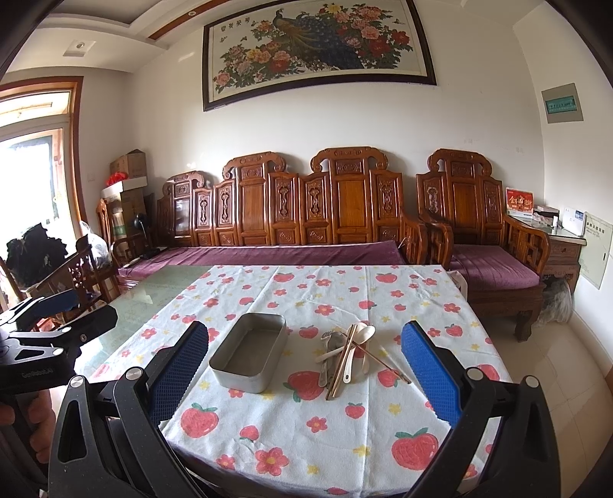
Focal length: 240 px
depth of pixel (295, 274): 90.9 centimetres.
depth of pixel (253, 147): 161.0 centimetres.
depth of pixel (189, 167): 177.7 centimetres.
depth of pixel (476, 361): 38.5 centimetres.
